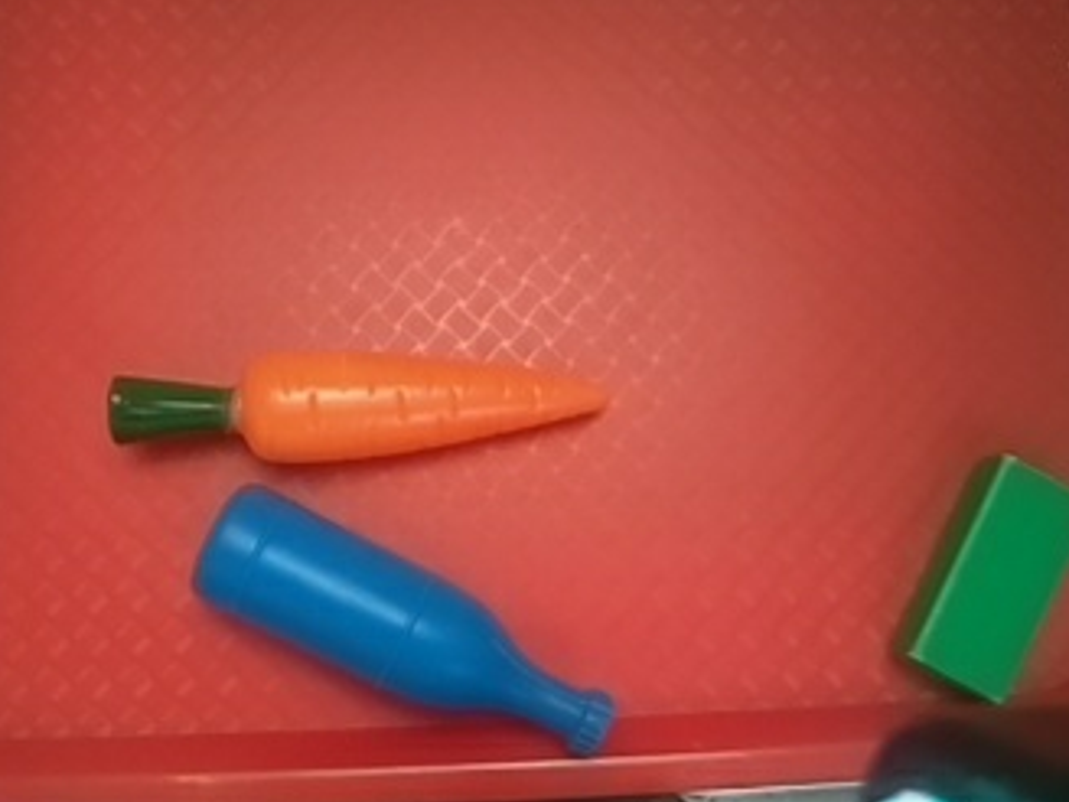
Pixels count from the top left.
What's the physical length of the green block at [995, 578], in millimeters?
The physical length of the green block at [995, 578] comes to roughly 64 mm.
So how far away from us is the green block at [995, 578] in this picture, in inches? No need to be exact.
The green block at [995, 578] lies at roughly 11 in from the camera.
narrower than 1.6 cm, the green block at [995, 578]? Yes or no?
No.
